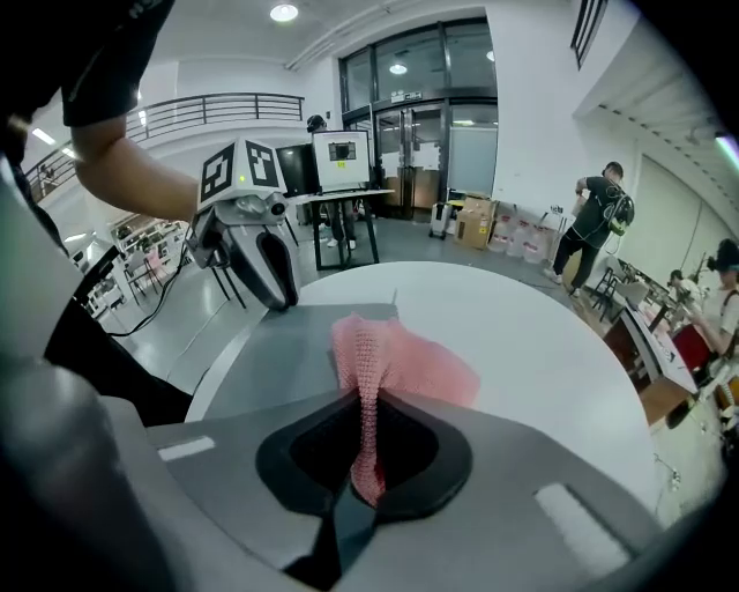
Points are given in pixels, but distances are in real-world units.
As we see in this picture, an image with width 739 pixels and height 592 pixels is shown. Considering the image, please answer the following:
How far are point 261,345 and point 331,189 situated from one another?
1.470m

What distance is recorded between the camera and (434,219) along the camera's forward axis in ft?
8.477

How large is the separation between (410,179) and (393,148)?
0.827 meters

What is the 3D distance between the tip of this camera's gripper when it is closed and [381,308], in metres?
0.097

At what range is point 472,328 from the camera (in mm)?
184

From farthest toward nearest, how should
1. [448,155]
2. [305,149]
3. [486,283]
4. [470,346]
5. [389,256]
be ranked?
[448,155]
[389,256]
[305,149]
[486,283]
[470,346]

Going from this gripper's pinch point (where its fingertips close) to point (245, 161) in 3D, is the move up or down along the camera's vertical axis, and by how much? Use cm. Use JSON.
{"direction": "up", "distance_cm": 18.9}

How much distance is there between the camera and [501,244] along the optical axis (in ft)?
7.392

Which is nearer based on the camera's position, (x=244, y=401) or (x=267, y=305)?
(x=244, y=401)

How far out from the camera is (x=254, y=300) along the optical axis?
148.8 centimetres

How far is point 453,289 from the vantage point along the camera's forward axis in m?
0.249

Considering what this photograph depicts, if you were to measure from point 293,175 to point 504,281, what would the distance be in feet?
5.953

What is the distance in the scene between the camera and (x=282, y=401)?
0.109m

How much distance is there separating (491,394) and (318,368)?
15.1cm

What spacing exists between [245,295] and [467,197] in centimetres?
344.8

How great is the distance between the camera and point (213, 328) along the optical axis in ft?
3.877

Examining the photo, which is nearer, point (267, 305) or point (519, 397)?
point (519, 397)

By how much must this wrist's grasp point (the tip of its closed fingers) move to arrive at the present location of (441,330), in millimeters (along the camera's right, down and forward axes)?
(90, -19, 81)

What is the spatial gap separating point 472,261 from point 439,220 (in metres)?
0.987

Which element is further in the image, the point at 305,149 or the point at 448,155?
the point at 448,155

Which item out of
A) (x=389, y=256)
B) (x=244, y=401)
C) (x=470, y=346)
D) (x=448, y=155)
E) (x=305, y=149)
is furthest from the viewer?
(x=448, y=155)

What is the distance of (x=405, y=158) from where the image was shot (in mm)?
3076

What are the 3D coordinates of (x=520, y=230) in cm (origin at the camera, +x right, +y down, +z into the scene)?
(224.2, -102.6, 199.3)

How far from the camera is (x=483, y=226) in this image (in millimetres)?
2199

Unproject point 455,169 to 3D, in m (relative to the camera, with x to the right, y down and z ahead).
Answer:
(1.674, -2.514, 2.684)

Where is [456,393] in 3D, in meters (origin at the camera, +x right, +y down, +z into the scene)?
(0.062, 0.066, 0.106)

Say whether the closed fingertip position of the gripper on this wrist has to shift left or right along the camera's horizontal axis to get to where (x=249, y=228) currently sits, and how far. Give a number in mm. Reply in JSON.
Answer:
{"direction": "left", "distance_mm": 127}
